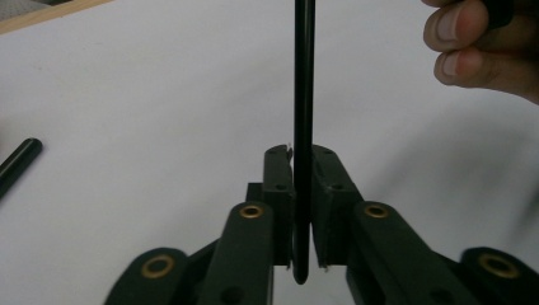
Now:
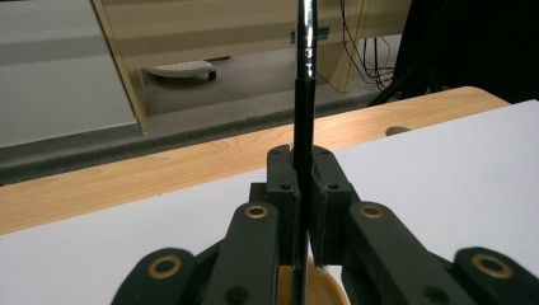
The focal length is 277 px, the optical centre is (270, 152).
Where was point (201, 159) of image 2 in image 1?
out of view
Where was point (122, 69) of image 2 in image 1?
out of view
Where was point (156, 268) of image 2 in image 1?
on the gripper
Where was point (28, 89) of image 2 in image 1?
out of view
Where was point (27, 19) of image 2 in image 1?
out of view
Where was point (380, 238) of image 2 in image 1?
on the gripper
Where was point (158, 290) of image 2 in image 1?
on the gripper
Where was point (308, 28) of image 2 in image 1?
out of view
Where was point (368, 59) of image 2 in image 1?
out of view
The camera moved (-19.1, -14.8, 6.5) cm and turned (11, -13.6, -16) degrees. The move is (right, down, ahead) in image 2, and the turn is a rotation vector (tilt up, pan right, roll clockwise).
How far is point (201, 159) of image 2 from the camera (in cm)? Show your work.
Same point in image 1: out of view, so can't triangulate
Depth by eye ≈ 36.7 cm
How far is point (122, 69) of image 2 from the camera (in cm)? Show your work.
Same point in image 1: out of view, so can't triangulate
Depth by eye ≈ 117.5 cm
